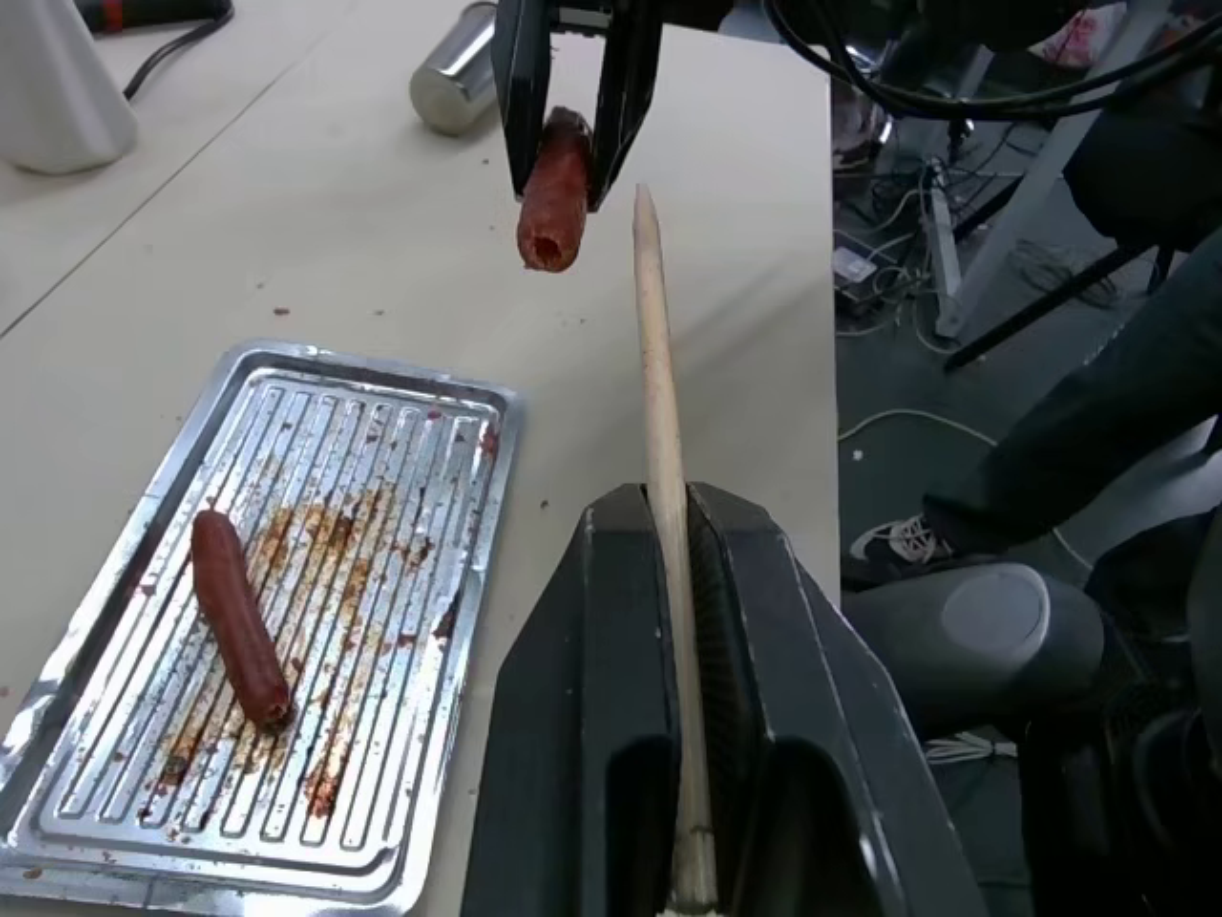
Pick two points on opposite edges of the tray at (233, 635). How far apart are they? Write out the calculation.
Physical span ≈ 13.9 cm
Opposite edges: (83, 604), (460, 682)
Span in pixels = sqrt((460 - 83)^2 + (682 - 604)^2) = 385 px
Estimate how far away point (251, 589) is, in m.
0.282
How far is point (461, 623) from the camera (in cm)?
29.1
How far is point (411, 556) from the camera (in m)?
0.310
